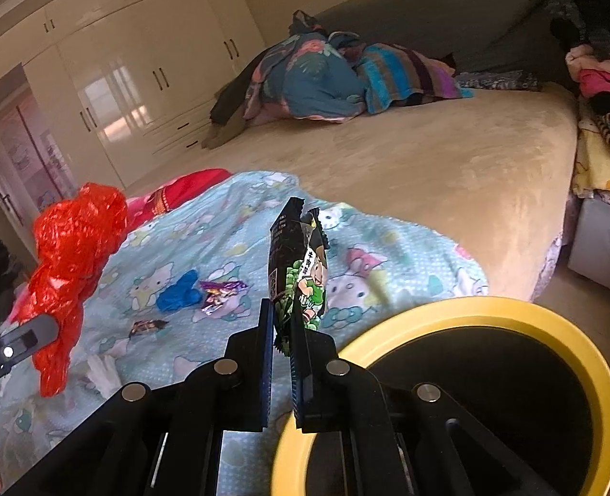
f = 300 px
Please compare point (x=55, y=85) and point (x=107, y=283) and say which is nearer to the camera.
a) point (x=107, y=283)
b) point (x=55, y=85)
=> a)
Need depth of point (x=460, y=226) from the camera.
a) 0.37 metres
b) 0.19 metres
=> a)
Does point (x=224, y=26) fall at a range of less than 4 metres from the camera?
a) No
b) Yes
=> b)
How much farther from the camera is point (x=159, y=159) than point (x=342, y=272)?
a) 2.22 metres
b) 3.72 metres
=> a)
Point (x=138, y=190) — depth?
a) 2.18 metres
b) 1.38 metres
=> b)
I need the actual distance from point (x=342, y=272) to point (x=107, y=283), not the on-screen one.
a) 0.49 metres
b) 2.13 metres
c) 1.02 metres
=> a)
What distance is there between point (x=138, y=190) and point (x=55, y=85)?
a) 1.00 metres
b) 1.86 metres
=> b)
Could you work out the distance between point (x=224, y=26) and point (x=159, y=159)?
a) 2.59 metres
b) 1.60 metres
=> b)
